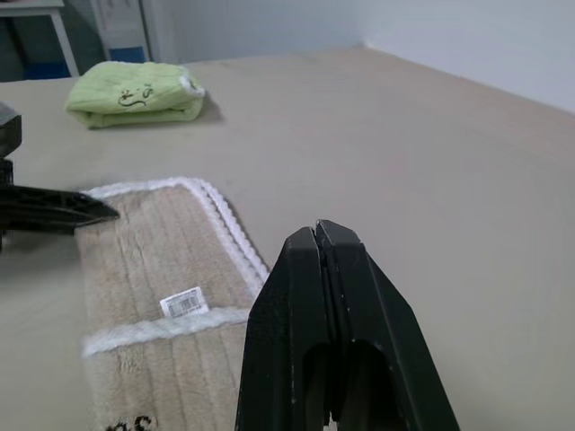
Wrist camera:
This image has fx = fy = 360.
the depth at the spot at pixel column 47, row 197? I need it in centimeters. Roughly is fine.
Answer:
About 25 cm
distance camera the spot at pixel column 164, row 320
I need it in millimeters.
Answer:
About 206 mm
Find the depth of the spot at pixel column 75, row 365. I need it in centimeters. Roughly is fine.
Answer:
About 18 cm
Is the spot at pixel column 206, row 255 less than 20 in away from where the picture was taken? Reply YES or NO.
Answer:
YES
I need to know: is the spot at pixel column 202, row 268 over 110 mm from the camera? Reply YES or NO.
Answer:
YES
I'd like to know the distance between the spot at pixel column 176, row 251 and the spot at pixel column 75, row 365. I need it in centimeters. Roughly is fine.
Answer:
About 9 cm
